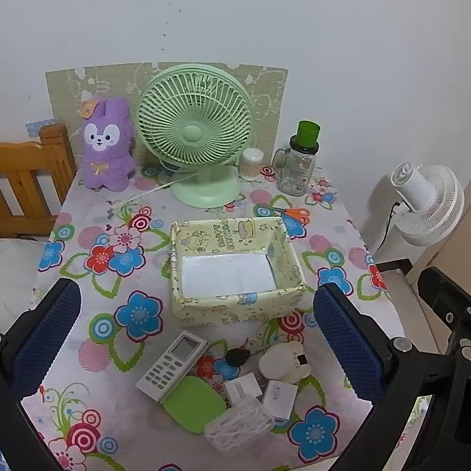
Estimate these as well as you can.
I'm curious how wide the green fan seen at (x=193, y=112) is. 8.3 inches.
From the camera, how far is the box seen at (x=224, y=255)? 20.9 inches.
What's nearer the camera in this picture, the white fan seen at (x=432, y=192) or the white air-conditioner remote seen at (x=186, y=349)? The white air-conditioner remote.
